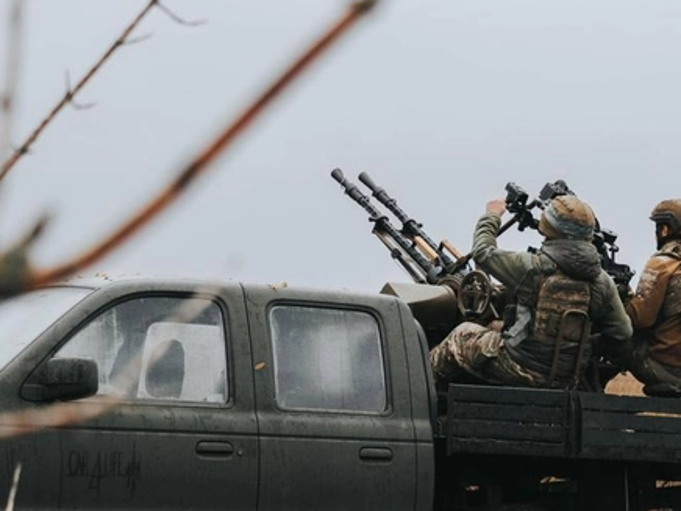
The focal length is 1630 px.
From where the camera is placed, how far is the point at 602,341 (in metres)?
8.40

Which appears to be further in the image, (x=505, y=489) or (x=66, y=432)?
(x=505, y=489)

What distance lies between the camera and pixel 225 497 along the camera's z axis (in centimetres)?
667

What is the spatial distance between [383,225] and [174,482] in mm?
3342

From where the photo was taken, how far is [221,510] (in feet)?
21.8

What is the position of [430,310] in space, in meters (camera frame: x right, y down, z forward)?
(0.47, 0.29, 8.57)

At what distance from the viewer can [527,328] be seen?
26.2 ft

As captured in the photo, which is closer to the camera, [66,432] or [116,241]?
[116,241]

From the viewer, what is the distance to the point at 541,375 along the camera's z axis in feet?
26.1

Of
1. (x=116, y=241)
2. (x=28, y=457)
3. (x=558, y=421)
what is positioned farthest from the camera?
(x=558, y=421)

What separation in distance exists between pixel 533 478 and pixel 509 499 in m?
0.15

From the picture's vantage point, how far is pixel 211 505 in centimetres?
663

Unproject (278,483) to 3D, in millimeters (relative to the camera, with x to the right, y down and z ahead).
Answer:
(-257, 950, 6798)

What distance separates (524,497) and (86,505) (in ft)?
7.81

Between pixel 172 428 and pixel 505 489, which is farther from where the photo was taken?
pixel 505 489

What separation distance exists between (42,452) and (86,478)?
20 cm

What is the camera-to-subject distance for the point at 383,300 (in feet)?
24.2

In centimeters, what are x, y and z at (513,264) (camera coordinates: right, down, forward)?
(85, 5, 804)

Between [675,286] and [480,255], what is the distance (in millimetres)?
1014

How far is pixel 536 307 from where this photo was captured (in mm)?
7935

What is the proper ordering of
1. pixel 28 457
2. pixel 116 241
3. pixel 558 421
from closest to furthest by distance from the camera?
pixel 116 241
pixel 28 457
pixel 558 421

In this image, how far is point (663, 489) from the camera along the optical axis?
8.10 metres

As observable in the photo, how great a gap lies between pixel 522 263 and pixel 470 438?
1.16 meters
